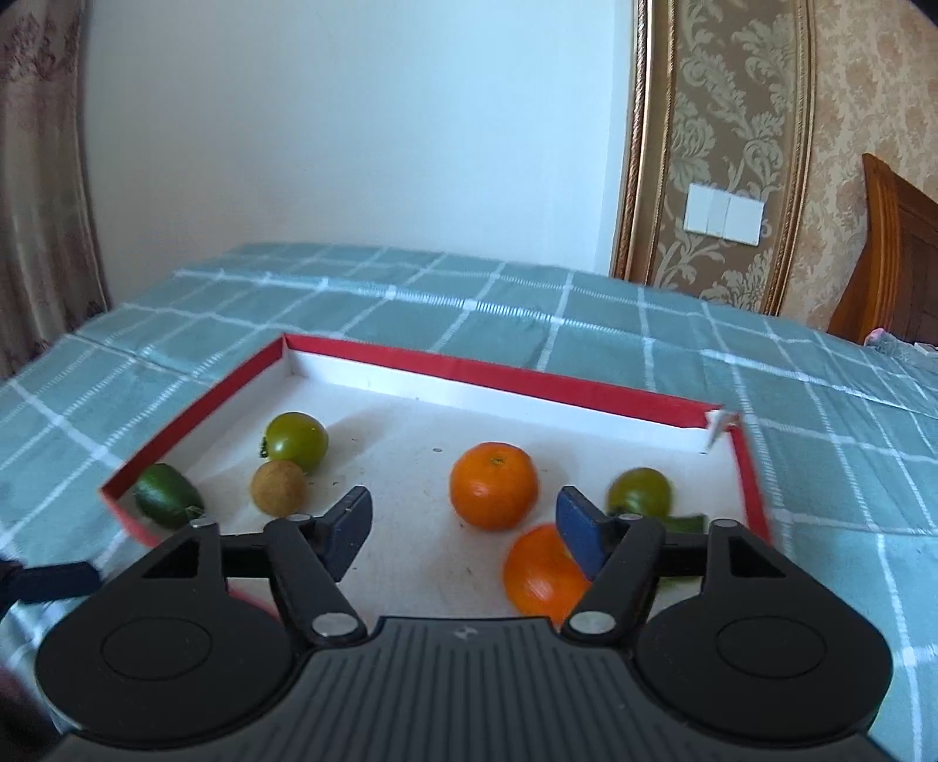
Planning a pinch grasp on the orange at <493, 485>: how wide is it? No need to be exact.
0.04 meters
